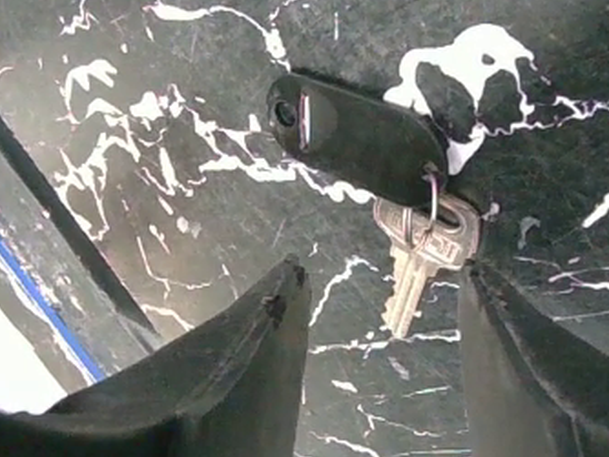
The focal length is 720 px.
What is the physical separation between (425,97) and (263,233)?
78 millimetres

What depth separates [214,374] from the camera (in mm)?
88

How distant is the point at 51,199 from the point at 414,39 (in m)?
0.210

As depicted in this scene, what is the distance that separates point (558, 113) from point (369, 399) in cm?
12.1

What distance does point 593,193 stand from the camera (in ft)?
0.411

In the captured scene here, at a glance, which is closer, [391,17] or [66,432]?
[66,432]

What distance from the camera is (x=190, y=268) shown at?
0.242 metres

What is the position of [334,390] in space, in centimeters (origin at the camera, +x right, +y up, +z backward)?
(1.0, -5.0, -22.5)

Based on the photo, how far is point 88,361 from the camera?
36.7 centimetres

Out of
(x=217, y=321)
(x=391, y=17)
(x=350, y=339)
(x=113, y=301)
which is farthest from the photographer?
(x=113, y=301)

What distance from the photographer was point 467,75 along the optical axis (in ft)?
0.422

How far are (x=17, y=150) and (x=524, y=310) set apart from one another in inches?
9.52

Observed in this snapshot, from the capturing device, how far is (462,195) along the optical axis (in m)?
0.146

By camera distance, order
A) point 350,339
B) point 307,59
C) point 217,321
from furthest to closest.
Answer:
point 350,339 → point 307,59 → point 217,321

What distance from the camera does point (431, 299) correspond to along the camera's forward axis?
171 mm

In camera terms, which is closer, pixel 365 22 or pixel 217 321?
pixel 217 321

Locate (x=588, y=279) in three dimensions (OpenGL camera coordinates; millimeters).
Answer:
(56, -10, -137)

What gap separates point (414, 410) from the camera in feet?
0.665

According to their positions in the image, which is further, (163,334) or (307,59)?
(163,334)

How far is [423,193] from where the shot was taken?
14.6cm

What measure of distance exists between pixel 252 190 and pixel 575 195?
0.092m

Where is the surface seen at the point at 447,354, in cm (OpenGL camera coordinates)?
(3.6, -3.1, -17.9)

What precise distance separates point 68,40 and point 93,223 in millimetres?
79
